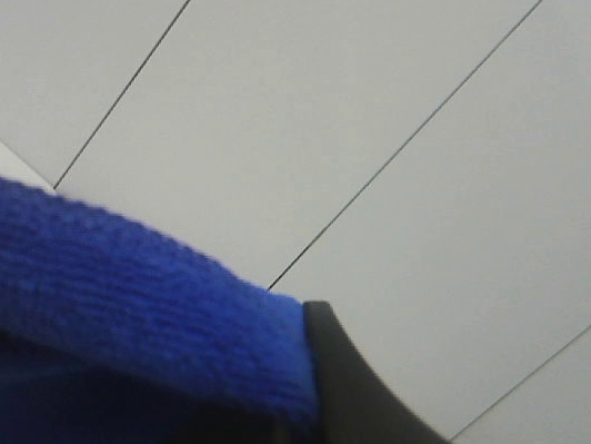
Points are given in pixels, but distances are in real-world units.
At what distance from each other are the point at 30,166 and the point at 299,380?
38.56 inches

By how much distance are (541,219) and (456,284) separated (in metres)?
0.167

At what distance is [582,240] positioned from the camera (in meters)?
0.875

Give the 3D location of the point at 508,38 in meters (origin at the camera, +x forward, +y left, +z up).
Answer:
(0.771, -0.296, 0.256)

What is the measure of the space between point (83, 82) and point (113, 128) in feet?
0.273

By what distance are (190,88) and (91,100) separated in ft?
0.560

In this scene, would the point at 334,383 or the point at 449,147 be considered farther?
the point at 449,147

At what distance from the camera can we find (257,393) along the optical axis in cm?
8.2

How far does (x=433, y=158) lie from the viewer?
0.848 metres

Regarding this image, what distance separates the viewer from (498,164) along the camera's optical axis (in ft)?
2.760

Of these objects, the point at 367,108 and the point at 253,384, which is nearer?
the point at 253,384

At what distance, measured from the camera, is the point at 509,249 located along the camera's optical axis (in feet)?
2.928

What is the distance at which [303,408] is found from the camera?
3.23 inches

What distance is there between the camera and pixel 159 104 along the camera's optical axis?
2.849 feet

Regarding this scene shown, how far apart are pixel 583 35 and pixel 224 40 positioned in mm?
501

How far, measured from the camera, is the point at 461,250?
902mm

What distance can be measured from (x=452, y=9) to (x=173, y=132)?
1.494ft

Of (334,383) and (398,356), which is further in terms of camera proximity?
(398,356)

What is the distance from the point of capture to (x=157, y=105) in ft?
2.854

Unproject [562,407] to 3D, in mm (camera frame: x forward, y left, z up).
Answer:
(993, -465, -322)

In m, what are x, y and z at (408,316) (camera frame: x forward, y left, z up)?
(0.958, -0.192, -0.161)
